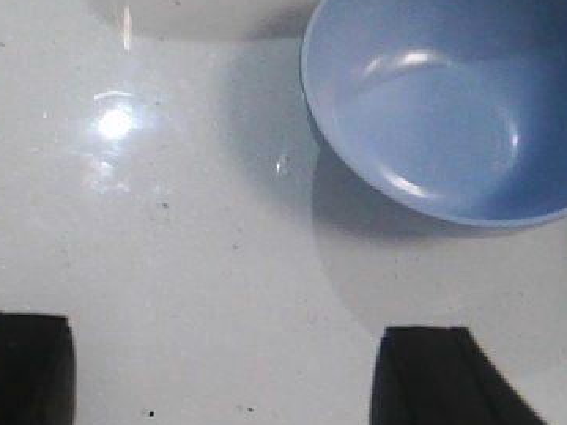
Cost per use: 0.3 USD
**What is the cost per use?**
The cost per use is 0.3 USD.

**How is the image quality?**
The image is a bit soft and grainy, with a bright glare spot on the left.

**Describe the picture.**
A blue bowl, partly cut off by the frame, sits on a shiny, pale, speckled surface, with two black gripper fingers at the bottom edge.

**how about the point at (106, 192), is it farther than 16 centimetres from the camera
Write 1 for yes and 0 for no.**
1

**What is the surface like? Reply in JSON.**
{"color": "off-white", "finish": "glossy", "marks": "small dark specks"}

